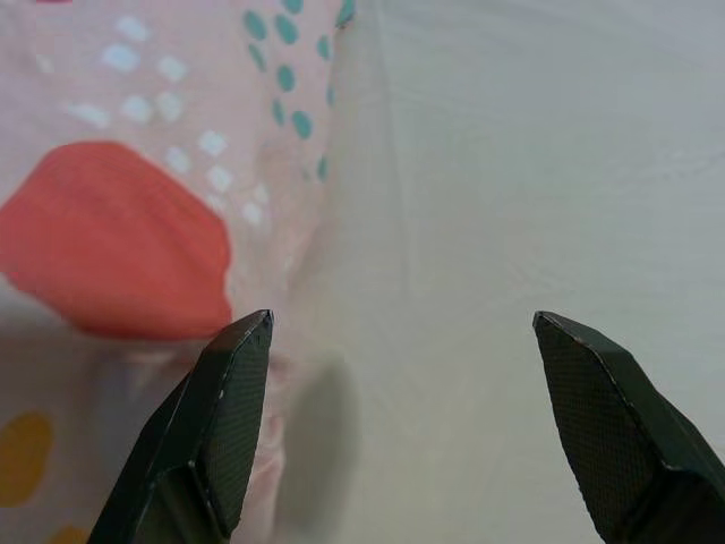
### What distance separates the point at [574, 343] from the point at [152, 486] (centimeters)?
7.8cm.

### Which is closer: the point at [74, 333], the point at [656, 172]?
The point at [74, 333].

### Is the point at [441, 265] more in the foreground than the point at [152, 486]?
Nope.

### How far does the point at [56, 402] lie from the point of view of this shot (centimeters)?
8.9cm.

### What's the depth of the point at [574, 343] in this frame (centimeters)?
9.2cm.

